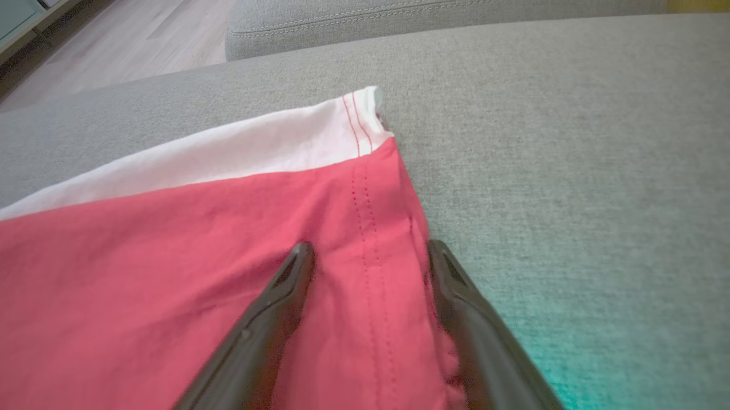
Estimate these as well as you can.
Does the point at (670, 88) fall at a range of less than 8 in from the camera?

yes

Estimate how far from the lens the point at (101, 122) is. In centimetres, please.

21.6 cm

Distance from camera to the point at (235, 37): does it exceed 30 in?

no

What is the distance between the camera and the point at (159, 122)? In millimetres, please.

198 mm

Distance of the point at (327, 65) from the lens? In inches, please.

7.8 in

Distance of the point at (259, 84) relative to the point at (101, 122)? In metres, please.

0.137 m

